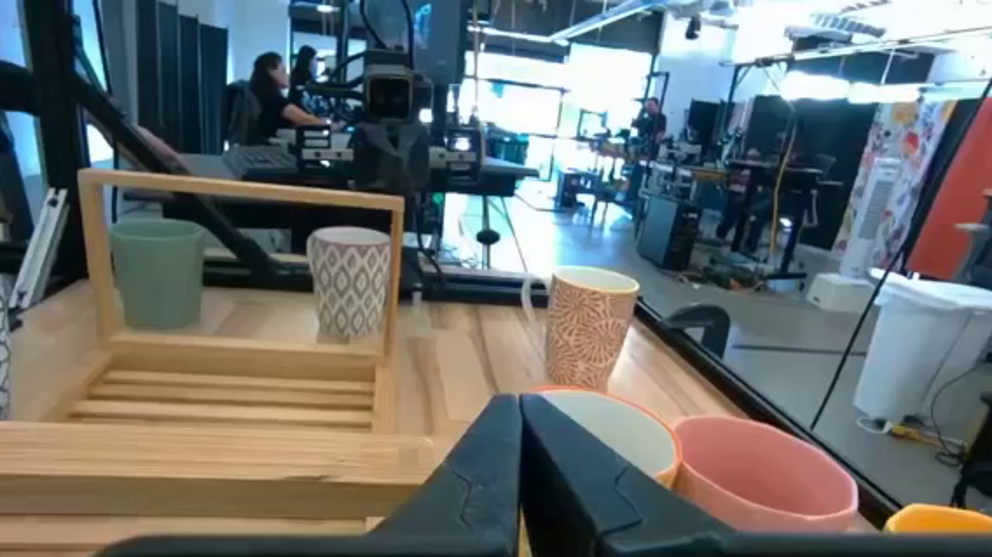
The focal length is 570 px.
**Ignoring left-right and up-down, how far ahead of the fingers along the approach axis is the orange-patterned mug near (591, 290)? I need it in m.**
0.410 metres

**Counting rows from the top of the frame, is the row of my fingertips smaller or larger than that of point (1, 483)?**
Smaller

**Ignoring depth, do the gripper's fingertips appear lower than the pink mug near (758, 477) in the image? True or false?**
False

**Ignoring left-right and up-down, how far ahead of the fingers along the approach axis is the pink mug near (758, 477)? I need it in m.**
0.169 metres

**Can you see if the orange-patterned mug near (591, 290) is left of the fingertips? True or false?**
False

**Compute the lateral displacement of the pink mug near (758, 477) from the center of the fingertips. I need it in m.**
Right by 0.151 metres

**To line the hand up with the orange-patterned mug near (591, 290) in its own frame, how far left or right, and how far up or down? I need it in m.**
Right by 0.101 metres / down by 0.107 metres

